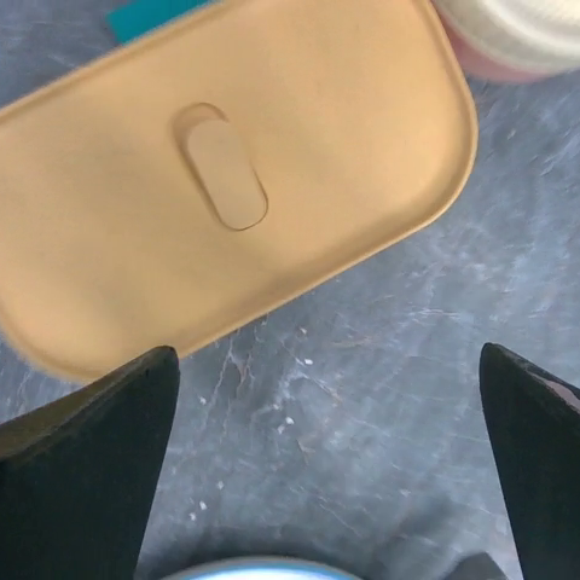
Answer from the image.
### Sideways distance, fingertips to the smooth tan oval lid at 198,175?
46 mm to the left

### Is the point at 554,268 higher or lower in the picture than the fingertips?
higher

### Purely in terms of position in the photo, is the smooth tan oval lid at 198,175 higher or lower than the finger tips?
higher

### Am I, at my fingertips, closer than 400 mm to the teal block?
yep

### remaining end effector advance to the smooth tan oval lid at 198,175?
71 mm

